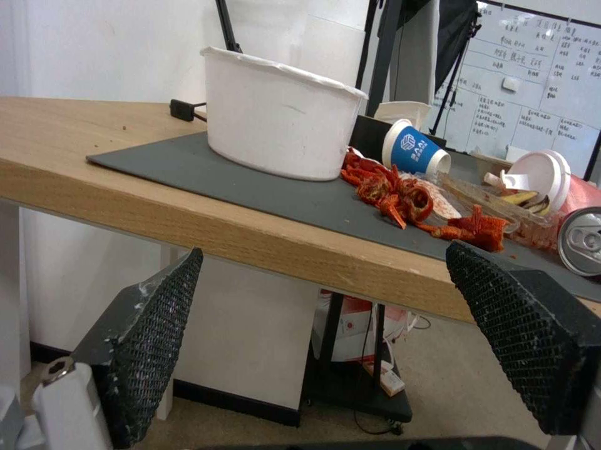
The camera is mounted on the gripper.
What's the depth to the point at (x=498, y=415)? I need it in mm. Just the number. 1321
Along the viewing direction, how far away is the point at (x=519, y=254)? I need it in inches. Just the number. 11.6
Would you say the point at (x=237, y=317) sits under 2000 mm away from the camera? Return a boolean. True
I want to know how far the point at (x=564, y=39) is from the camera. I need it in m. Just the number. 2.221
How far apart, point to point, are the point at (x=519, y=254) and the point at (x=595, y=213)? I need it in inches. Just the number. 2.8
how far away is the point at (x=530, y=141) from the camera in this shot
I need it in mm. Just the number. 2422
